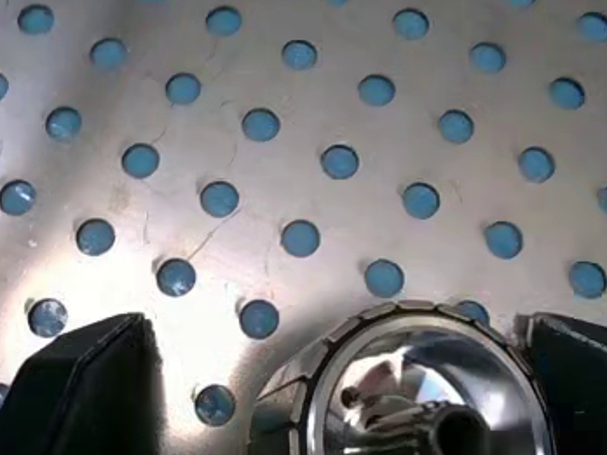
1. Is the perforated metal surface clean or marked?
It's marked, with thin scratch-like lines and smudges on it.
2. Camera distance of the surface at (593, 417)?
In this image, the depth of the surface at (593, 417) is roughly 8.6 cm.
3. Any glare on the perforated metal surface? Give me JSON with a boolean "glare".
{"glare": true}
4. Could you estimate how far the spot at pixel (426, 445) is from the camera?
From where the picture was taken, the spot at pixel (426, 445) is about 7.8 cm away.
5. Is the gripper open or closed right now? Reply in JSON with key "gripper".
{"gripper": "open"}
